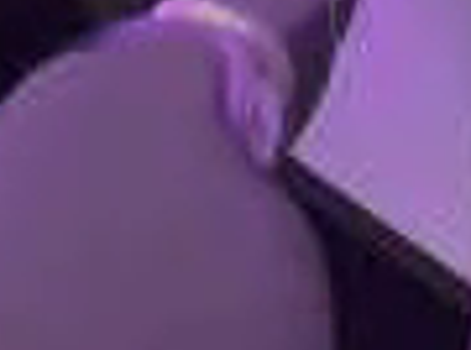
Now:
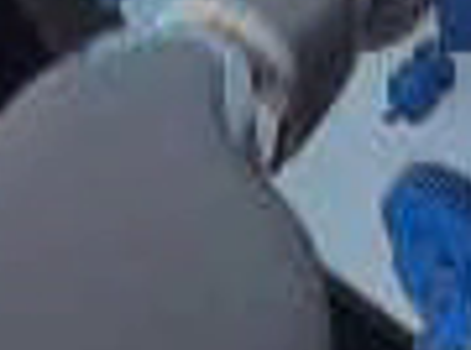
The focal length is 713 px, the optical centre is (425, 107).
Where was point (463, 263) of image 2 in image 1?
out of view
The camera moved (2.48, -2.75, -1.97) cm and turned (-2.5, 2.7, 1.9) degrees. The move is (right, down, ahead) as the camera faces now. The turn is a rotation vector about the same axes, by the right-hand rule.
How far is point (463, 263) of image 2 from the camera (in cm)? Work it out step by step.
In image 1: out of view, so can't triangulate
Depth ≈ 21.0 cm
